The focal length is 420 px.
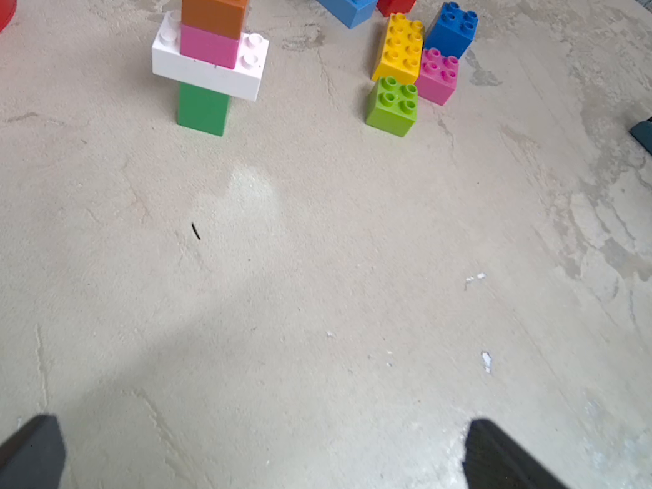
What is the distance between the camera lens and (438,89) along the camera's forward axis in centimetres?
34.4

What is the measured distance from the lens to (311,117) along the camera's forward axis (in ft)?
0.997

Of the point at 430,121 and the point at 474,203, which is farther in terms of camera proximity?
the point at 430,121

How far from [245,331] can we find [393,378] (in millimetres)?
86

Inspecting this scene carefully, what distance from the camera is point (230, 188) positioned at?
0.259m

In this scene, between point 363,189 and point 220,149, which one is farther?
point 363,189

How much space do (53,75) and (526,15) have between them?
0.463 metres

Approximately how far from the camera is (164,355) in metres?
0.211

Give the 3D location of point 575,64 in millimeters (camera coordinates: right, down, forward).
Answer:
(247, -173, 445)

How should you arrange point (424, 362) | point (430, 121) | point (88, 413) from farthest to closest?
point (430, 121)
point (424, 362)
point (88, 413)

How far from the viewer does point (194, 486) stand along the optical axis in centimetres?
19.5

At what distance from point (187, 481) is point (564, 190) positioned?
331mm

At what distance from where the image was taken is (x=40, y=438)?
0.275 ft

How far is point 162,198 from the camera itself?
24.2 cm

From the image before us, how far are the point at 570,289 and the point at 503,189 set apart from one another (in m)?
0.078

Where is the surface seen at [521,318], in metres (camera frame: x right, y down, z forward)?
(0.121, 0.042, 0.292)

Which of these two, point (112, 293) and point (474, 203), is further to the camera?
point (474, 203)

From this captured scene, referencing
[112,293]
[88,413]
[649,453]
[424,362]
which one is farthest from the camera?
[649,453]

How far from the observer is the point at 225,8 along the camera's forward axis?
7.79 inches

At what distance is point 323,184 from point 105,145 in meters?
0.143

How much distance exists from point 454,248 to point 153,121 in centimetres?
21.7

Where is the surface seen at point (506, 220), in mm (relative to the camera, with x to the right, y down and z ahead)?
(128, -18, 324)

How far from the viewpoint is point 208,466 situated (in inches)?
7.87
